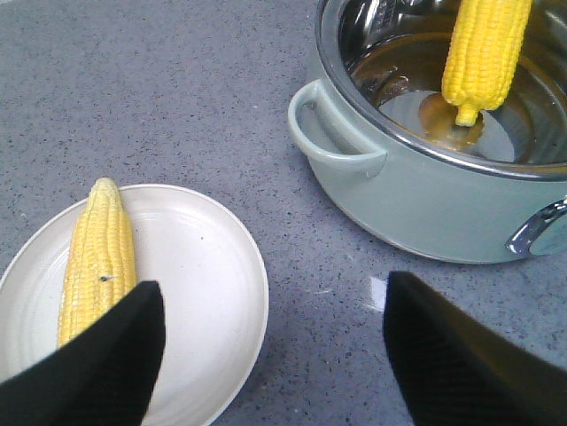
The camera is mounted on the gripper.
Measured only along the gripper's pointing direction, how far away from the fingertips is the corn at (x=487, y=39)?
Options: 21.4 centimeters | 10.8 centimeters | 5.4 centimeters
Answer: 21.4 centimeters
What two moves in the plane at right angles to the fingers would put the TCP in line with the corn at (x=487, y=39)?
Options: 14.9 centimeters to the right and 5.9 centimeters up | 14.9 centimeters to the left and 5.9 centimeters up | 14.9 centimeters to the left and 5.9 centimeters down | 14.9 centimeters to the right and 5.9 centimeters down
Answer: 14.9 centimeters to the right and 5.9 centimeters up
